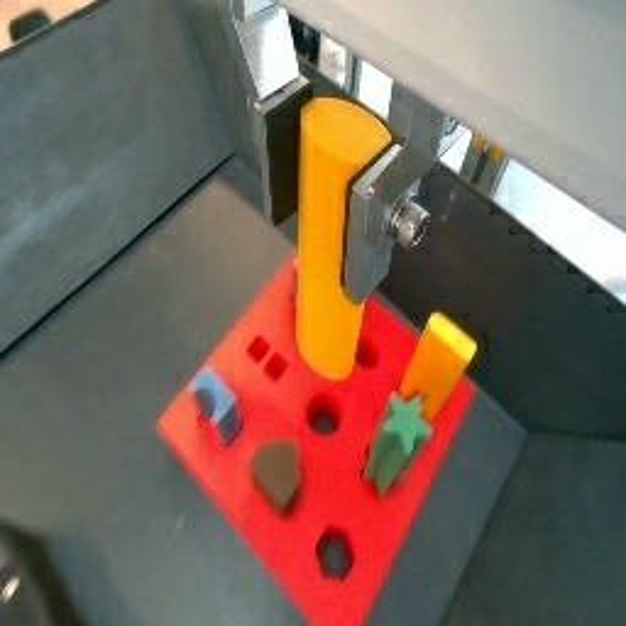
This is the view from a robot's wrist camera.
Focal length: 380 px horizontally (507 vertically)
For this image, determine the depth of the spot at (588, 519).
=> 33.2cm
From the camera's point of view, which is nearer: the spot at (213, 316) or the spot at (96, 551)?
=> the spot at (96, 551)
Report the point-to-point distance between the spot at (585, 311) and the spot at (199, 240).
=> 44.7cm
